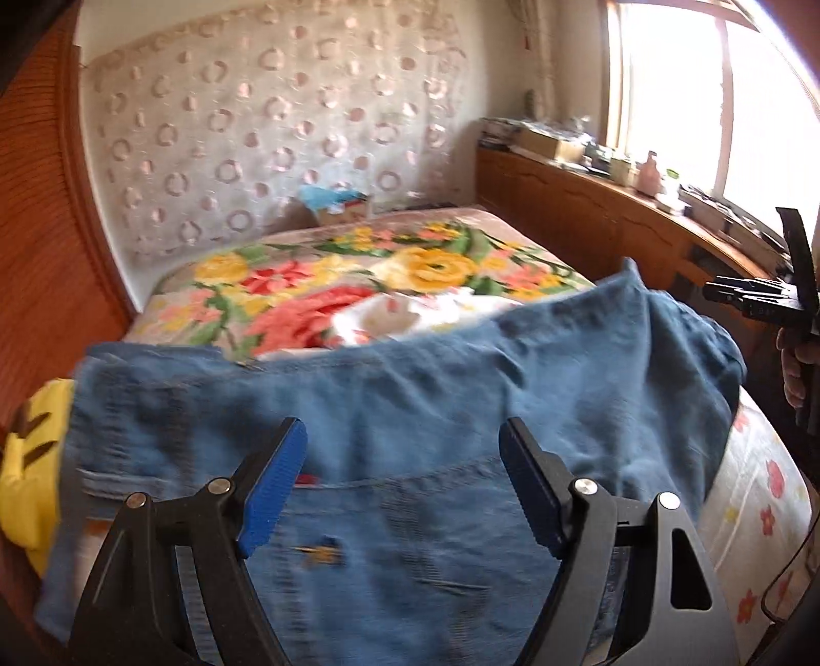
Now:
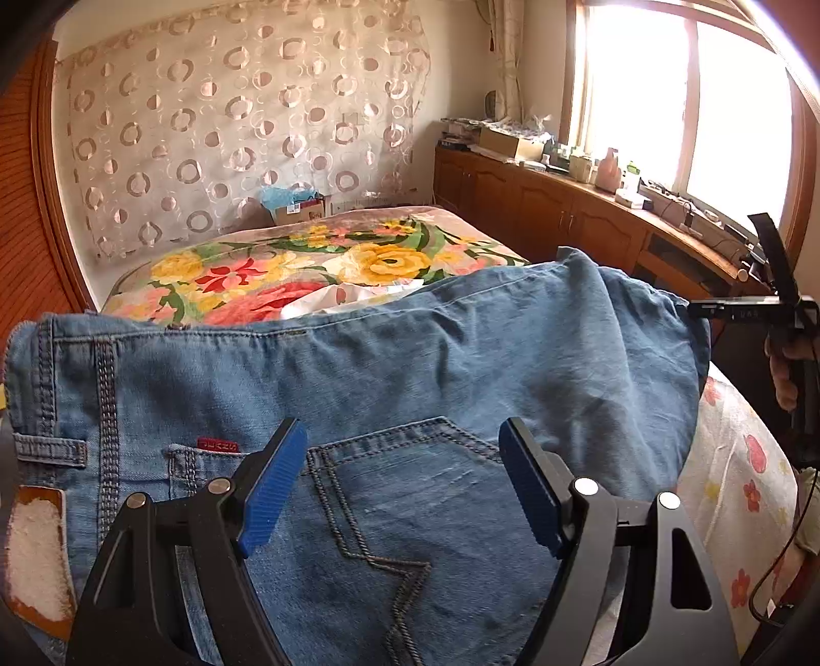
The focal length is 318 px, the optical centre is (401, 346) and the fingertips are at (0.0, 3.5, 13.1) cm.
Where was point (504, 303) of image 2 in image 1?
[563, 340]
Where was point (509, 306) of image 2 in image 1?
[568, 344]
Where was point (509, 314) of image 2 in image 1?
[567, 352]
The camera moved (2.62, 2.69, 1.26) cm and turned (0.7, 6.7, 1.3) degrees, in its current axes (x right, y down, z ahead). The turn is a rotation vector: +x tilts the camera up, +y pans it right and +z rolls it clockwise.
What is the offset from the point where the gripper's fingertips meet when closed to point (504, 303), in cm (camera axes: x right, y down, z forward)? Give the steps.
Same point in image 1: (563, 340)
Lens distortion: small
With the camera's turn undone = (563, 340) rotated by (-0.7, -6.7, -1.3) degrees = (518, 341)
Disparity in y = 341 − 303 = 38 px
Pixels from centre = 341 − 346 = -5 px
Depth = (focal length × move down − pixels from centre × move ahead) / disparity = (318 × 2.69 − (-5) × 1.26) / 38 = (855.42 − (-6.3)) / 38 = 861.72 / 38 = 22.7 cm
Right of the camera ≈ 7.7 cm
Down from the camera ≈ -3.2 cm
Offset = (right, down, depth) − fingertips = (7.7, -3.2, 22.7) − (0.0, 3.5, 13.1) = (7.7, -6.7, 9.6) cm
Is that point where the fingertips would close? no
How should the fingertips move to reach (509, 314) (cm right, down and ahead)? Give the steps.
Same point in image 1: (567, 352)
Lens distortion: significant, but it mostly cancels in the depth
With the camera's turn undone = (567, 352) rotated by (-0.7, -6.7, -1.3) degrees = (522, 352)
Disparity in y = 352 − 314 = 38 px
Pixels from centre = 352 − 346 = 6 px
Depth = (focal length × move down − pixels from centre × move ahead) / disparity = (318 × 2.69 − 6 × 1.26) / 38 = (855.42 − 7.56) / 38 = 847.86 / 38 = 22.3 cm
Right of the camera ≈ 7.9 cm
Down from the camera ≈ -2.3 cm
Offset = (right, down, depth) − fingertips = (7.9, -2.3, 22.3) − (0.0, 3.5, 13.1) = (7.9, -5.8, 9.2) cm
Is that point where the fingertips would close? no
